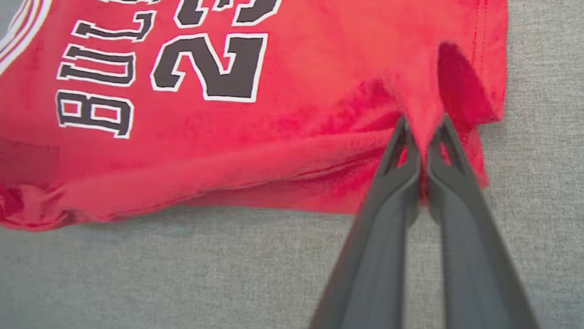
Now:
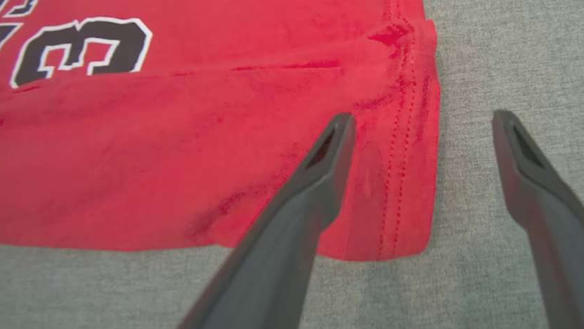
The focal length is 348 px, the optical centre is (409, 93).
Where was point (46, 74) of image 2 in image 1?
[203, 13]
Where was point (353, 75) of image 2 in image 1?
[444, 20]
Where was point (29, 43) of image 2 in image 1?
out of view
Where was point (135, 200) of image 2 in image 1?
[269, 105]
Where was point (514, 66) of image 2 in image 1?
[583, 21]
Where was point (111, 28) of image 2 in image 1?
out of view
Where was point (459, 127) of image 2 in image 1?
[531, 67]
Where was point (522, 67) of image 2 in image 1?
out of view
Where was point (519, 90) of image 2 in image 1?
out of view
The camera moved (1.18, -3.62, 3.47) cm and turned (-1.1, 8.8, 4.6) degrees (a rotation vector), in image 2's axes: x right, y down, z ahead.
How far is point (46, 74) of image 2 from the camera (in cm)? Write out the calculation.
In image 1: (203, 13)
Lens distortion: too large to triangulate
Estimated depth ~ 17.1 cm
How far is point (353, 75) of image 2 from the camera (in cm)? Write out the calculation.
In image 1: (444, 20)
Lens distortion: small
Without the rotation = (444, 20) rotated by (1.1, -8.8, -4.6) degrees = (384, 13)
Disparity in y = 13 - 75 = -62 px
Pixels from centre = 13 - 93 = -80 px
Depth = (focal length * move down - pixels from centre * move ahead) / disparity = (348 * (-3.62) - (-80) * 3.47) / (-62) = (-1259.76 - (-277.6)) / (-62) = -982.16 / (-62) = 15.8 cm
